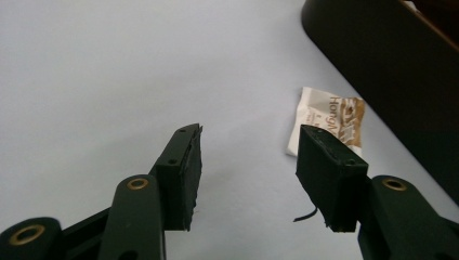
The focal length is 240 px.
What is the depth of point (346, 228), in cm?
7.3
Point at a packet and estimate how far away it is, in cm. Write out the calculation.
Position in the image: (326, 121)
Endpoints: (294, 120), (360, 125)
Size in pixels = sqrt((360 - 294)^2 + (125 - 120)^2) = 66 px
Actual size ≈ 4.0 cm
Distance from the camera = focal length * actual size / size in pixels = 240 * 4.0 / 66 = 14.5 cm
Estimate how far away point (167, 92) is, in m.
0.158
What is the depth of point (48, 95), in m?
0.147
